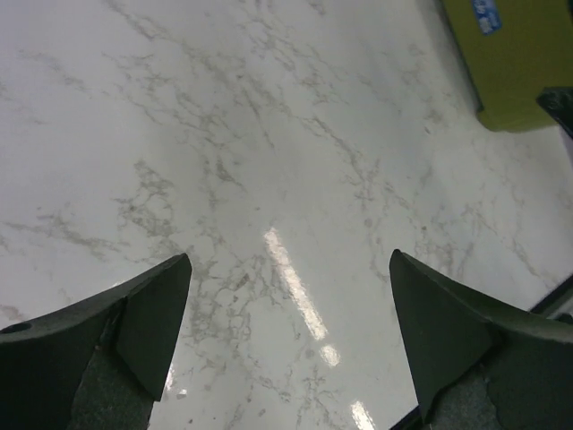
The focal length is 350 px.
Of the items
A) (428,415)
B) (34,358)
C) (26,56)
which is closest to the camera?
(34,358)

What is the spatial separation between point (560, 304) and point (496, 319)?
0.71 meters

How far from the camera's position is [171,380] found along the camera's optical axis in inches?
15.99

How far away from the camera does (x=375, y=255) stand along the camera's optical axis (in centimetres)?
50.0

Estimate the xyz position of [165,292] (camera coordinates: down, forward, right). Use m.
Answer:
(0.026, 0.118, -0.043)

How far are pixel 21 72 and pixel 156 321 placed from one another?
0.39 m

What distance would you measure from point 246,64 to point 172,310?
389mm

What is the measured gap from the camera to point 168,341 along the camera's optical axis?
12.4 cm

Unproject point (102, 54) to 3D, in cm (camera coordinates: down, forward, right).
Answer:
(-18.1, 38.8, -21.1)

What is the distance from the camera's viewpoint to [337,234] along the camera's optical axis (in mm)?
480

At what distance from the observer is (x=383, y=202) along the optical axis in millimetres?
506

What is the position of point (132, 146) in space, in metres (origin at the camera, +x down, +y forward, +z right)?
(-0.079, 0.396, -0.181)

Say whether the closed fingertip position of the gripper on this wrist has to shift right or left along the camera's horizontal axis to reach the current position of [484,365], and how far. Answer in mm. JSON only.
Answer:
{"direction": "right", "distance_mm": 44}

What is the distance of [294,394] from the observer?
45.6cm

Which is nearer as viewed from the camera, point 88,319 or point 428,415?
point 88,319

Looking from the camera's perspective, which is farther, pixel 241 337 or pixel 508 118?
pixel 508 118

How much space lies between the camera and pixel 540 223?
613 millimetres

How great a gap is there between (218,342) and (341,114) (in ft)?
1.11

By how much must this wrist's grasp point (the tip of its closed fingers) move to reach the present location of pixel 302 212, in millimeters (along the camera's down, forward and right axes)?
(-23, 314, 15)

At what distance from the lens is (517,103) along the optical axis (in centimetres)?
48.8

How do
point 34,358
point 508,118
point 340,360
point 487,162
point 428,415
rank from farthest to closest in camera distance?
point 487,162 > point 508,118 > point 340,360 > point 428,415 > point 34,358

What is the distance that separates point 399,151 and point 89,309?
0.49 m

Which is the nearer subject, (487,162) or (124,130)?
(124,130)

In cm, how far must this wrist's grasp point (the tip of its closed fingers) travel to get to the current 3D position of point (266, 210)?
30.1

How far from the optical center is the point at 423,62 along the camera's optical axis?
534mm

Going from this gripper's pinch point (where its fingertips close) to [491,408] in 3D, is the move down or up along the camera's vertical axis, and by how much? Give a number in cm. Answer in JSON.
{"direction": "down", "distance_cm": 2.2}

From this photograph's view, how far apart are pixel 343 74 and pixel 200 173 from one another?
0.24 meters
